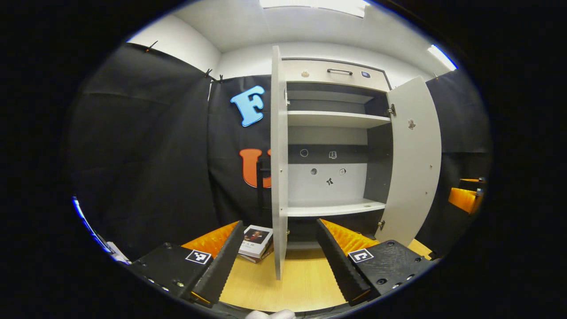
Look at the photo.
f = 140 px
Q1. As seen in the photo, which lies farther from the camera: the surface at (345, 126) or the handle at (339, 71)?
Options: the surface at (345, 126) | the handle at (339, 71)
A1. the surface at (345, 126)

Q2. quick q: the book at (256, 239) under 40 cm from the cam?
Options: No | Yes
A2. No

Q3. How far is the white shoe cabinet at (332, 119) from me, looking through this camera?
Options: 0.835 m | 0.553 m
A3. 0.553 m

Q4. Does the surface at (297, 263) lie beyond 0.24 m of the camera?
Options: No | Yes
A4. Yes

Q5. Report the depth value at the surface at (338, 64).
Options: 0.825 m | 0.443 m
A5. 0.443 m

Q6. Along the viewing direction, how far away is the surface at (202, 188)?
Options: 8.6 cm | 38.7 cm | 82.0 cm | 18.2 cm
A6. 82.0 cm

